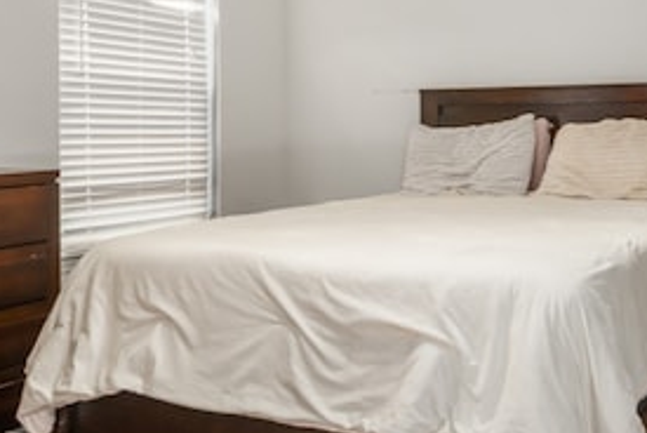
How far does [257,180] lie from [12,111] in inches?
55.6

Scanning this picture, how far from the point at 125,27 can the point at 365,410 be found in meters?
2.59

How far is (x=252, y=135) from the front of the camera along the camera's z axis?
14.5 ft

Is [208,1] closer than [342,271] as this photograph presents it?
No

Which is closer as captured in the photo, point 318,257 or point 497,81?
point 318,257

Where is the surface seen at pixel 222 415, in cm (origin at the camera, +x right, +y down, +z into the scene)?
(-23, 47, 202)

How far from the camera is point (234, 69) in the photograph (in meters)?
4.27

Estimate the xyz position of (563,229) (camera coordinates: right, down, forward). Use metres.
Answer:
(0.71, 0.04, 2.25)

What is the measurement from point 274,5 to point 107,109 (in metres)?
1.22

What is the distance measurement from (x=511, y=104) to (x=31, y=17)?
2.06m

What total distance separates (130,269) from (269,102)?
2429 mm

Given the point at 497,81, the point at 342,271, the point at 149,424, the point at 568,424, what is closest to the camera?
the point at 568,424

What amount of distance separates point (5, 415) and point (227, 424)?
125cm

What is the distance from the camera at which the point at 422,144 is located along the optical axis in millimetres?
3684

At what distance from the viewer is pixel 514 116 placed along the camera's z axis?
11.9ft

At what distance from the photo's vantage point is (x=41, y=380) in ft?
7.59

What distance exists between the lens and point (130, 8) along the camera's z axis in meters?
3.79

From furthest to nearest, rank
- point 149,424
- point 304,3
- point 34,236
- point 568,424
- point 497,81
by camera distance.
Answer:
point 304,3, point 497,81, point 34,236, point 149,424, point 568,424

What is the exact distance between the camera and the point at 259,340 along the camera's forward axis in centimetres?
194

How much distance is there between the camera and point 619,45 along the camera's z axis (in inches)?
132

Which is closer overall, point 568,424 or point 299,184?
point 568,424

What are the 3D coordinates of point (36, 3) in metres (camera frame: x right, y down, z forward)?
(-1.12, -0.86, 3.37)

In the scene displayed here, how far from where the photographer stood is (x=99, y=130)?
12.2 ft
